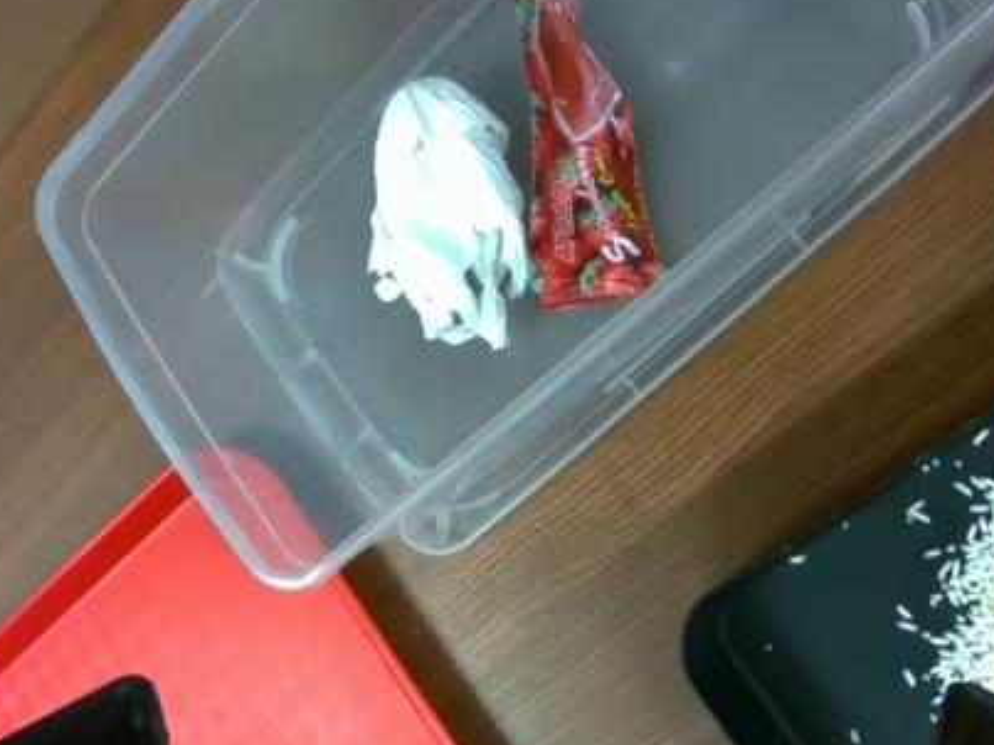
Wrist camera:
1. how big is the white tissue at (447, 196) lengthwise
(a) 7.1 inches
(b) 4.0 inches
b
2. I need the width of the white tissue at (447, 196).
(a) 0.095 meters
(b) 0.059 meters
b
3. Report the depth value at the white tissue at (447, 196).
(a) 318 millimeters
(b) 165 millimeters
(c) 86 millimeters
a
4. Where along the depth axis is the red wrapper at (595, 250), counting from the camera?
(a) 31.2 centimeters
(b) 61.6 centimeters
a
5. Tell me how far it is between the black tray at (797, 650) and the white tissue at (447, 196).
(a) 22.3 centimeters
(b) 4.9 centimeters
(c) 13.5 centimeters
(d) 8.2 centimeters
a
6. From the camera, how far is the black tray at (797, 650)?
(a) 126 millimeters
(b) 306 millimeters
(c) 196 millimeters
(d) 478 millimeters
b
